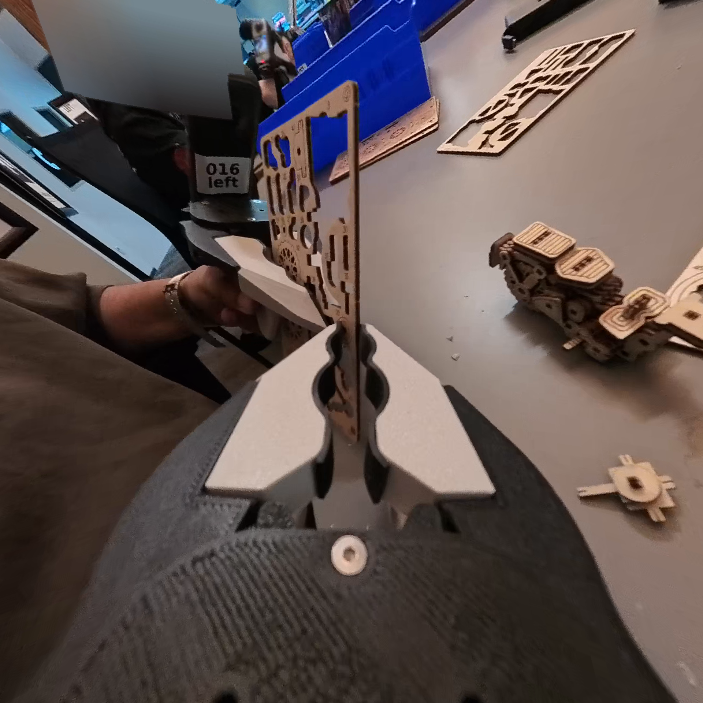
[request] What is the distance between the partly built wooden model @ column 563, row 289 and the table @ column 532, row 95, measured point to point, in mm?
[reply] 293 mm.
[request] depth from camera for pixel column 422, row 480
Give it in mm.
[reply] 66 mm.
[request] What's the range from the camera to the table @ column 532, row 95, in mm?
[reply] 298 mm.
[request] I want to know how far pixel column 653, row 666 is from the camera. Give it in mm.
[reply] 91 mm.
